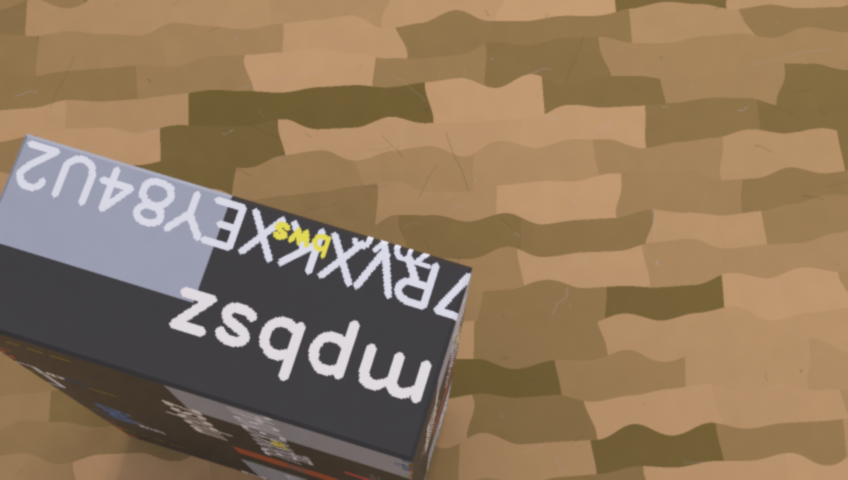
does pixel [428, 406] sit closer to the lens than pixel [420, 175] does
Yes.

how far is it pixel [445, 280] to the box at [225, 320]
4.1 cm.

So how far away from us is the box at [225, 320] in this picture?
25.1 cm.

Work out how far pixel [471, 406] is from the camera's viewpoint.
41.9 cm.

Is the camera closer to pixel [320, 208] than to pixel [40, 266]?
No.

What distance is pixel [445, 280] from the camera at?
25.4 cm.

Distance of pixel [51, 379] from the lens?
30.9 cm.

